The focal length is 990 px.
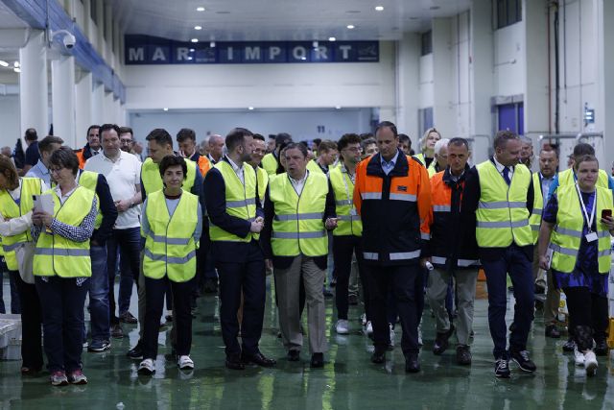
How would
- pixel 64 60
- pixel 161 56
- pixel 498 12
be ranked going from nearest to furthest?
pixel 64 60 < pixel 498 12 < pixel 161 56

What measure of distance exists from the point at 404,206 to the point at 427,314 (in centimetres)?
283

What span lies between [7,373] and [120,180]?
194cm

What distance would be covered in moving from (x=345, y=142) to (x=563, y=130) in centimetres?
1151

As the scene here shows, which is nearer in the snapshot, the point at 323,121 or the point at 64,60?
the point at 64,60

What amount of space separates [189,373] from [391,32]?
2355 centimetres

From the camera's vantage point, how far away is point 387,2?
23.6 metres

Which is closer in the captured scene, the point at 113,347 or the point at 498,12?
the point at 113,347

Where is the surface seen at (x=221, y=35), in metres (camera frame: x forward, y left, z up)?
(29.36, 2.55, 5.04)

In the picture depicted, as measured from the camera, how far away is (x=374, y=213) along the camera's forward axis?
7.02 meters

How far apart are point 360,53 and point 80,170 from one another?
24626 mm

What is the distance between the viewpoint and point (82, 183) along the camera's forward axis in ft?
23.5

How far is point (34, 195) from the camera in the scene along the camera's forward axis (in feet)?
21.4

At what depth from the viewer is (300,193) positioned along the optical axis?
23.9 feet

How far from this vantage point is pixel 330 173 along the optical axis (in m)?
8.41

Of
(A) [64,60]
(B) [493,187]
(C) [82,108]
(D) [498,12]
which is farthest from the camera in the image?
(D) [498,12]

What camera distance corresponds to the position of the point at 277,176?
24.1ft

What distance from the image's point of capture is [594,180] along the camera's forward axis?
23.3 ft

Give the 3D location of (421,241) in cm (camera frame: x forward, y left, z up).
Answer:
(718, -83, -26)

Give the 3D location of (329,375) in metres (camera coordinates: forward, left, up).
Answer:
(6.87, -0.16, -1.19)

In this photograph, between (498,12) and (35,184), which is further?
(498,12)

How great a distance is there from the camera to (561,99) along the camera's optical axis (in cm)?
1923

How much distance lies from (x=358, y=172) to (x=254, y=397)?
74.5 inches
